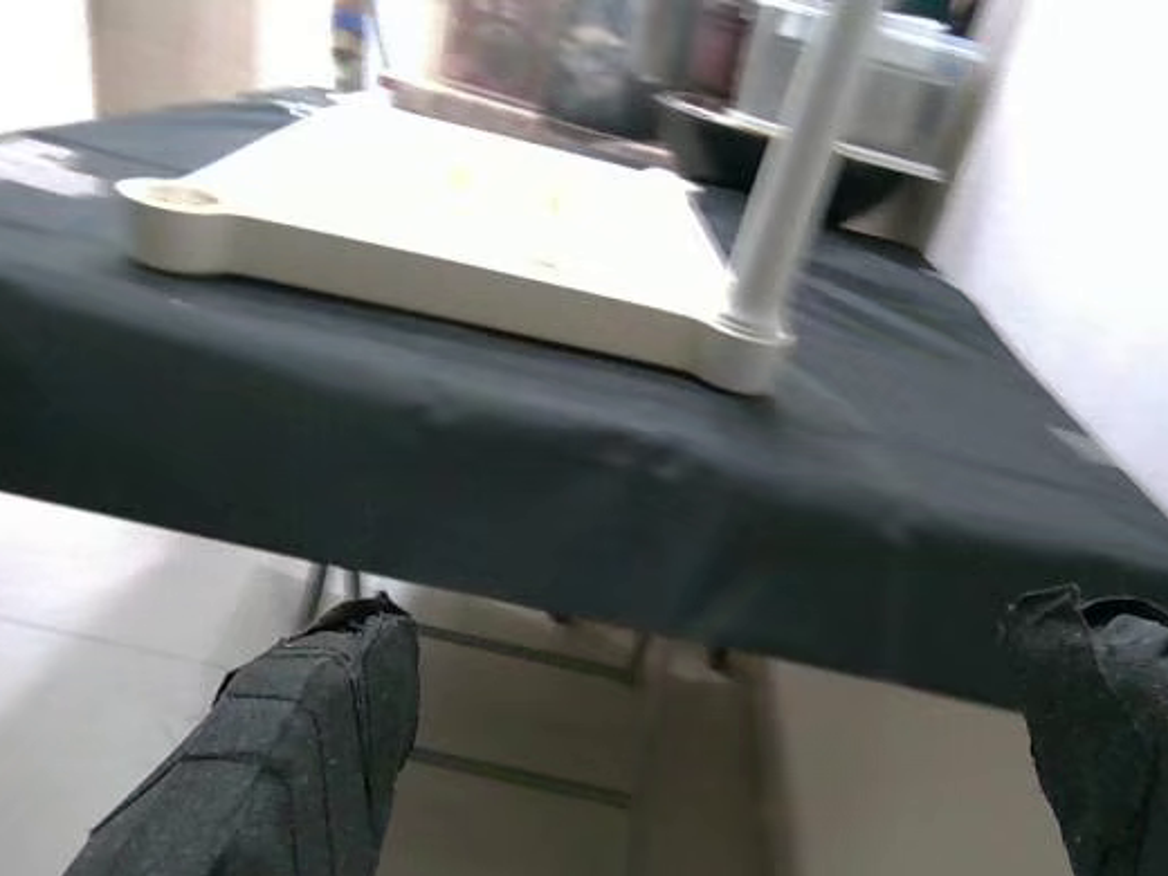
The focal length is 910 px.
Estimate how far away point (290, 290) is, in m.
0.496
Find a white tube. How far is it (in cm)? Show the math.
Location: (789, 196)
Opposite edges: (766, 153), (829, 171)
Size in the image = √((829 - 766)² + (171 - 153)²) = 66 px
Physical size ≈ 3.5 cm
Distance from the camera = focal length · physical size / size in the image = 910 · 3.5 / 66 = 48.3 cm
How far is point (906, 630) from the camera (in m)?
0.452
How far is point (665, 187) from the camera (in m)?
0.899
